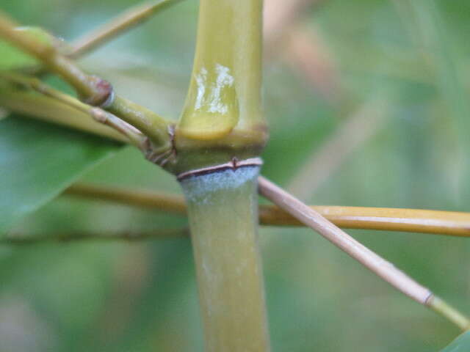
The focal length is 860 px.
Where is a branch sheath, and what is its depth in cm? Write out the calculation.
Location: (344, 241)
Edge pixels: (258, 181), (427, 298)
Span in the image = √((427 - 258)² + (298 - 181)²) = 206 px
Real span ≈ 3.5 cm
Distance = focal length · real span / span in the image = 860 · 3.5 / 206 = 14.6 cm
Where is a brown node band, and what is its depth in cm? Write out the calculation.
Location: (221, 167)
Edge pixels: (176, 176), (262, 160)
Span in the image = √((262 - 176)² + (176 - 160)²) = 87 px
Real span ≈ 1.5 cm
Distance = focal length · real span / span in the image = 860 · 1.5 / 87 = 14.8 cm
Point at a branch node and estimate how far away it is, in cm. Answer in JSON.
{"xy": [100, 93], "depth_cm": 13.9}
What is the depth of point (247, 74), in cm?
14.8
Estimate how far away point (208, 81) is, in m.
0.147
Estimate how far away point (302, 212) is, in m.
0.152
